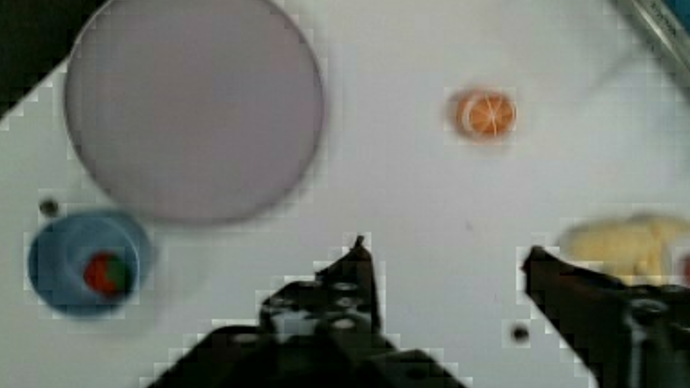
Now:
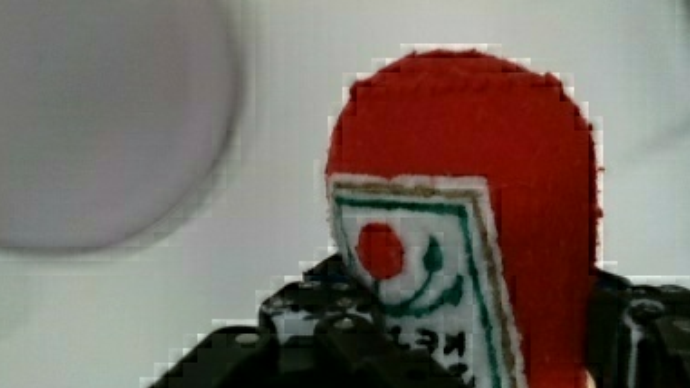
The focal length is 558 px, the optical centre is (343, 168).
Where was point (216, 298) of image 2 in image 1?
[215, 290]
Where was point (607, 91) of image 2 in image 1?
[439, 106]
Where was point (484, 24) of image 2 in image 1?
[350, 77]
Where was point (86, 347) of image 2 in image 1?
[144, 334]
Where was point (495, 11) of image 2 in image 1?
[356, 66]
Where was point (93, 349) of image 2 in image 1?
[148, 334]
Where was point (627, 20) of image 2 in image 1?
[446, 53]
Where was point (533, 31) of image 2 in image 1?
[384, 75]
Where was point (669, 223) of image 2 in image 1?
[489, 185]
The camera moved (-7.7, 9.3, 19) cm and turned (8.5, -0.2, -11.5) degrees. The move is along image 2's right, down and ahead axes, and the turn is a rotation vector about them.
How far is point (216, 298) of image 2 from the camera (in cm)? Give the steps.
Match in image 1: (215, 290)
Lens distortion: small
Corrected for the turn = (215, 290) rotated by (-8.5, 0.2, 11.5) degrees = (181, 350)
Shift in y = 350 − 298 = 52 px
Pixels from centre = 350 − 168 = 182 px
Depth = (focal length × move down − pixels from centre × move ahead) / shift = (558 × 9.3 − 182 × 19) / 52 = (5189.4 − 3458) / 52 = 1731.4 / 52 = 33.3 cm
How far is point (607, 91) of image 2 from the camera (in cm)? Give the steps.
Match in image 1: (439, 106)
Lens distortion: small
Corrected for the turn = (439, 106) rotated by (-8.5, 0.2, 11.5) degrees = (443, 209)
Shift in x = 443 − 607 = -164 px
Pixels from centre = 443 − 343 = 100 px
Depth = (focal length × move right − pixels from centre × move ahead) / shift = (558 × (-7.7) − 100 × 19) / (-164) = (-4296.6 − 1900) / (-164) = -6196.6 / (-164) = 37.8 cm
